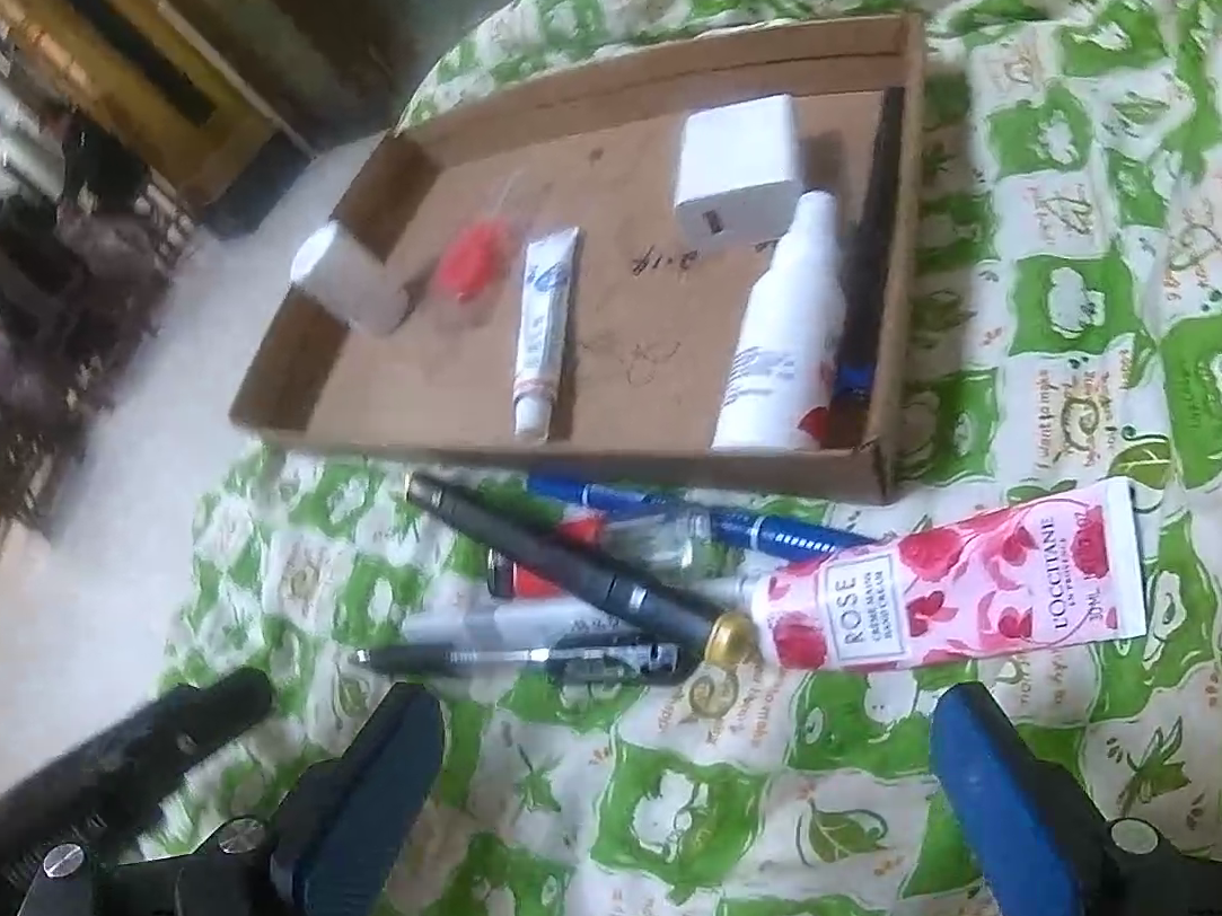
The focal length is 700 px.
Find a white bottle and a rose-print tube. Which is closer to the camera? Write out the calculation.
White bottle: pixel (779, 382), depth ~ 17.6 cm
Rose-print tube: pixel (1048, 571), depth ~ 14.1 cm
Comparison: 14.1 < 17.6
Closer: rose-print tube
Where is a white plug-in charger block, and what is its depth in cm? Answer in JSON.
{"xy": [741, 188], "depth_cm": 21.1}
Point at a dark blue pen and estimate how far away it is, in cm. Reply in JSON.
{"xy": [735, 525], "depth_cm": 19.1}
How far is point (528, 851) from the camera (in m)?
0.18
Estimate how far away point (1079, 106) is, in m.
0.18
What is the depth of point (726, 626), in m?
0.16
